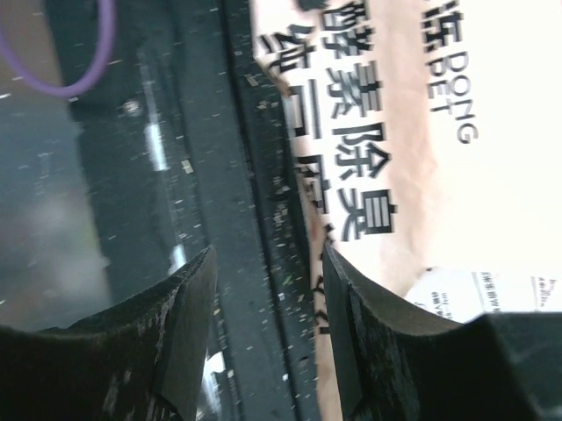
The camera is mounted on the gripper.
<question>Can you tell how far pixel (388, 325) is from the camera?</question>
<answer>7.0 centimeters</answer>
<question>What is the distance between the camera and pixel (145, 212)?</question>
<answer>26.1 centimeters</answer>
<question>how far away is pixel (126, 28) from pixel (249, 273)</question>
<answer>20.6 centimeters</answer>
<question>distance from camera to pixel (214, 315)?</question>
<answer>26.9 centimeters</answer>
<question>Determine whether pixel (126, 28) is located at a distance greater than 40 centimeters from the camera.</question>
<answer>No</answer>
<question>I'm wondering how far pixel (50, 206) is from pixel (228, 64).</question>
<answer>17.4 centimeters</answer>
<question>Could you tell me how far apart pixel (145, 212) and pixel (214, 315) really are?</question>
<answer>9.6 centimeters</answer>
